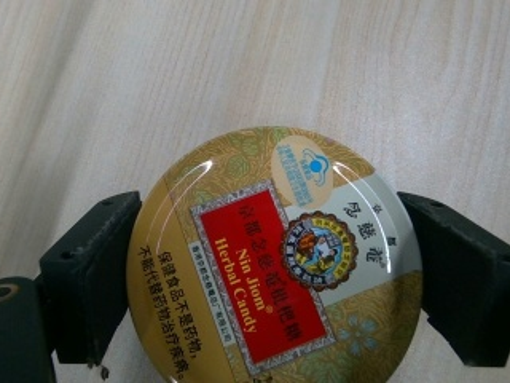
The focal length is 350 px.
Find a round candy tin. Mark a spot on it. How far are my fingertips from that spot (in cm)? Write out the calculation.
Where the fingertips would meet: at (265, 214), depth ≈ 11.4 cm
Round candy tin: at (274, 272), depth ≈ 8.1 cm
Forward = object depth − fingertip depth = 8.1 − 11.4 = -3.3 cm
Right of the fingertips ≈ 0.0 cm
Down from the fingertips ≈ 1.1 cm
Straight-line distance = √(forward² + right² + down²) = √((-3.3)² + 0.0² + 1.1²) = 3.5 cm
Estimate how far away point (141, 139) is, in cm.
11.3
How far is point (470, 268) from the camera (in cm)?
6.7
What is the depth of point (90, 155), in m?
0.112
